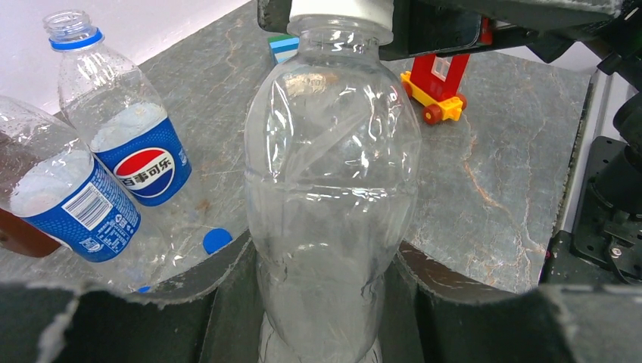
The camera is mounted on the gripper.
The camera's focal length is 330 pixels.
What's the range from the camera to the unlabelled bottle? Reply in plain English.

The unlabelled bottle lies at roughly 8.4 cm from the camera.

